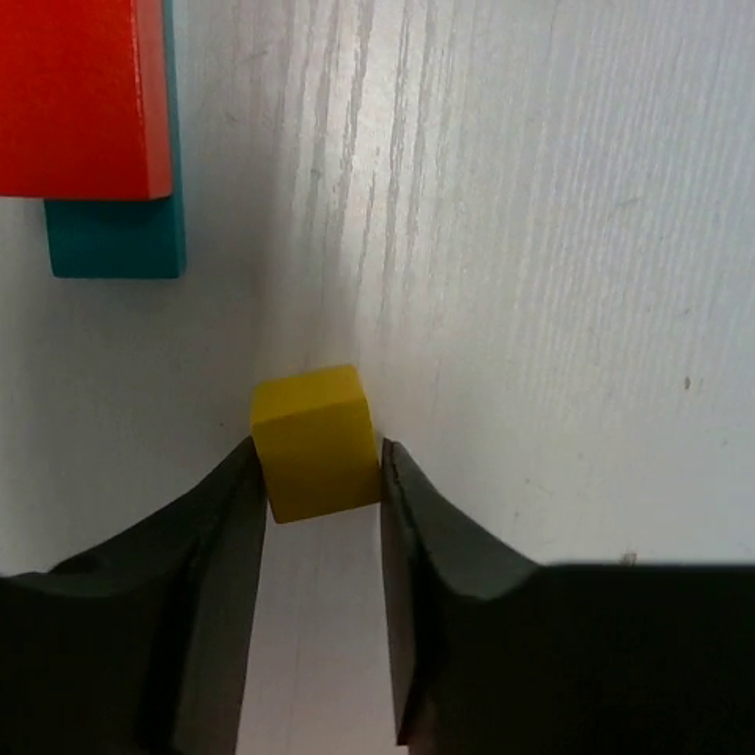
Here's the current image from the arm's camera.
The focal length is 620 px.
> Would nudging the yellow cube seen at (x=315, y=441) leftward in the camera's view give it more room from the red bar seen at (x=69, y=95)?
no
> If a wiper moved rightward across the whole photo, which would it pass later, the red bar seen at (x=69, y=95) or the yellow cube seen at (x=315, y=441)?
the yellow cube
